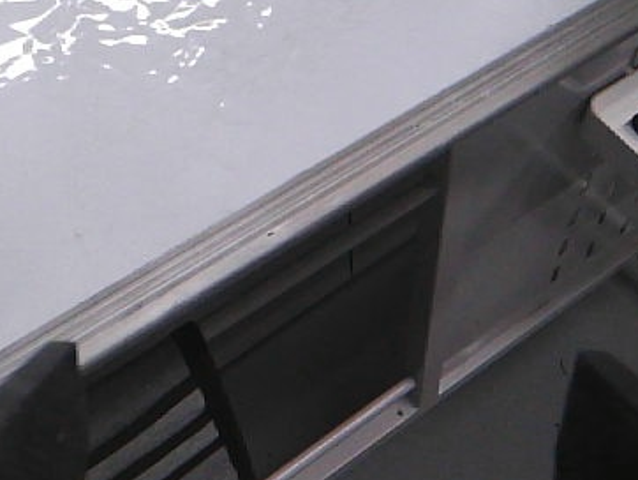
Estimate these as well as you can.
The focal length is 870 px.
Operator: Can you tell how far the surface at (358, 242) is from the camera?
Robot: 44.6 cm
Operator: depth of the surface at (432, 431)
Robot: 113.4 cm
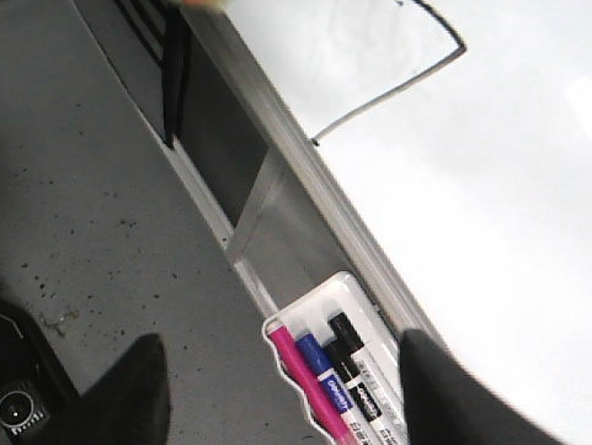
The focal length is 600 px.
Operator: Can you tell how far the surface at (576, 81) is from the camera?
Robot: 26.7 cm
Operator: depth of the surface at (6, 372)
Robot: 90.5 cm
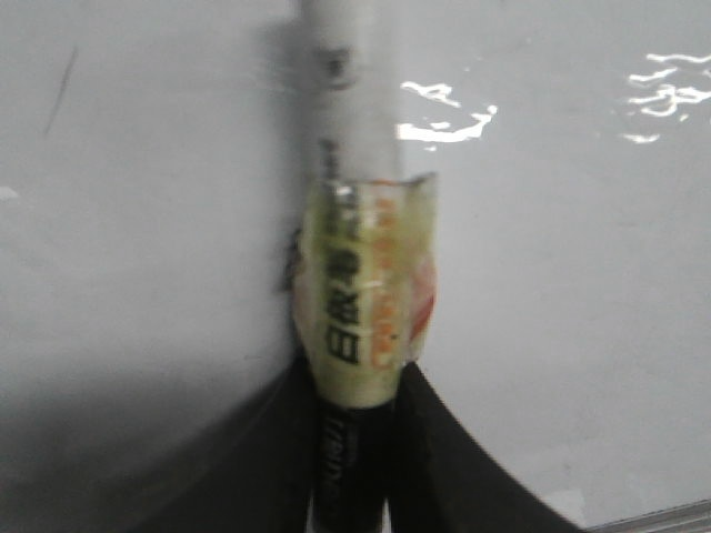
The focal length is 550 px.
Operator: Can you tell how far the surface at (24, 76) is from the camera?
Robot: 9.8 cm
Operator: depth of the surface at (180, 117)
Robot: 10.4 cm
